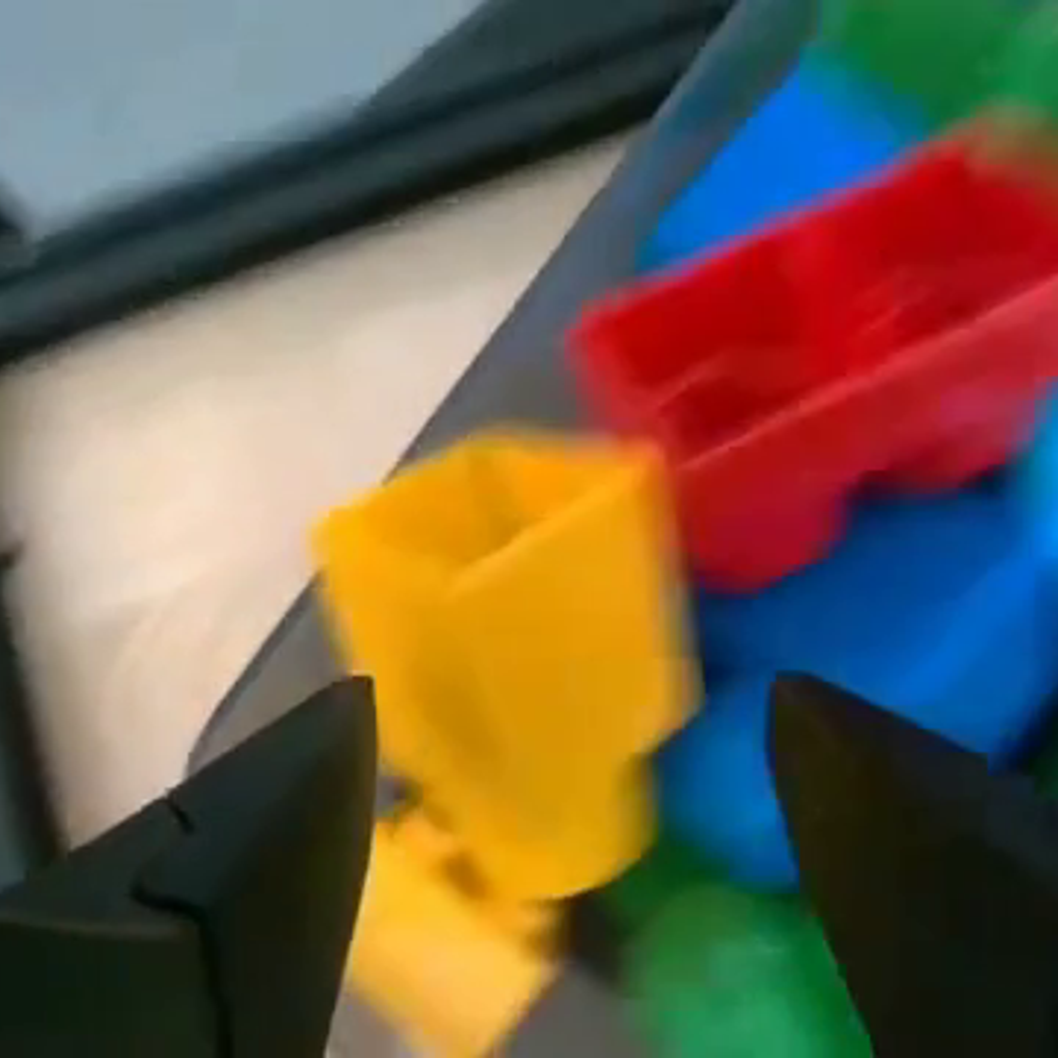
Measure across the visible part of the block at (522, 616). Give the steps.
Real size ≈ 5.7 cm
Endpoints: (455, 446), (621, 867)
Size in the image = √((621 - 455)² + (867 - 446)²) = 453 px
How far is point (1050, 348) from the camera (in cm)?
12.3
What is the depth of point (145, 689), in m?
0.213
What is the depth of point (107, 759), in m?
0.211
